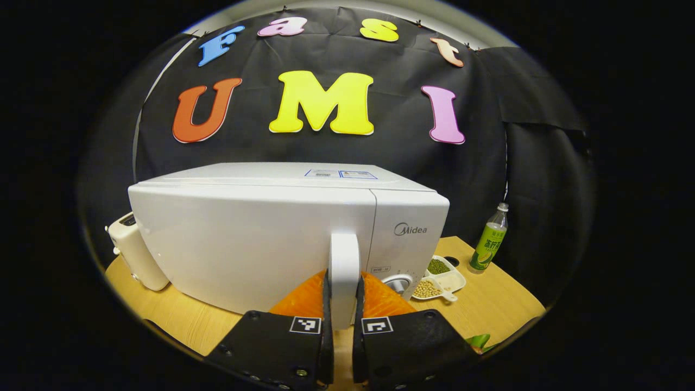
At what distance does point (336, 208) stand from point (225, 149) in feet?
1.797

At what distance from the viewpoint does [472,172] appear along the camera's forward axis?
1.838 ft

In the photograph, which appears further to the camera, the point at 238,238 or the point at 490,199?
the point at 490,199

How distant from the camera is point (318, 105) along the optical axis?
0.488 m

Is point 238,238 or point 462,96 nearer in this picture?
point 238,238

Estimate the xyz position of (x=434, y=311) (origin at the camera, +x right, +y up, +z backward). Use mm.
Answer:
(47, -70, -65)

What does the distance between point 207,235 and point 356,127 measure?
1.753 ft

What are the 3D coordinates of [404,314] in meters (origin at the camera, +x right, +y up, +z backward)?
(0.031, -0.070, -0.069)

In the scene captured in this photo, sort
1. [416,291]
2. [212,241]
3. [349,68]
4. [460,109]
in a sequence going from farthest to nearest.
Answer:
1. [460,109]
2. [349,68]
3. [416,291]
4. [212,241]

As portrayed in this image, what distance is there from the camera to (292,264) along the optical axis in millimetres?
135

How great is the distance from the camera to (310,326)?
6.1 cm

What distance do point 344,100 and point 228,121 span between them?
40.2 cm

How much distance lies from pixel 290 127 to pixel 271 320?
557 millimetres

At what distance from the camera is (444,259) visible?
0.361 meters

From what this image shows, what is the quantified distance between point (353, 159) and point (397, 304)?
515mm

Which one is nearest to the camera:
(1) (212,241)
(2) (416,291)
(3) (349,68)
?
(1) (212,241)

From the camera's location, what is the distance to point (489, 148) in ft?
1.724

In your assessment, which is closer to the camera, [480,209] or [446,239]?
[446,239]

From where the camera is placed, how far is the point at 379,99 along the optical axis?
20.11 inches

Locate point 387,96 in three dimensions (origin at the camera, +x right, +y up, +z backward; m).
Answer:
(0.149, 0.412, -0.512)

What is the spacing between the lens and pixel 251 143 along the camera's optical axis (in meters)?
0.474

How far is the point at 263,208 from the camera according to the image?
118 mm

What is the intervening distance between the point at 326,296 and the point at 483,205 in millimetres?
753
